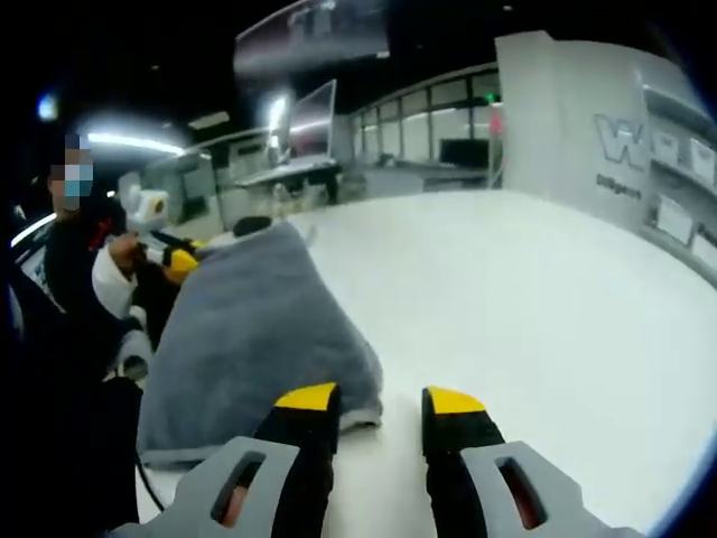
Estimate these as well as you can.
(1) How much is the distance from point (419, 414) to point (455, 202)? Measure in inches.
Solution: Straight line: 26.4 in.
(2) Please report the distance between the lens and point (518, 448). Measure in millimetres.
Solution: 50 mm, roughly.
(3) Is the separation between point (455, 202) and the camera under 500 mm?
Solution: no
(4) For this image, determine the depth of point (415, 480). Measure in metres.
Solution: About 0.090 m.
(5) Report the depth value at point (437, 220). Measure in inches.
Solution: Roughly 19.7 in from the viewpoint.
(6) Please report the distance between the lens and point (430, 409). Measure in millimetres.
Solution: Point (430, 409) sits about 85 mm away.
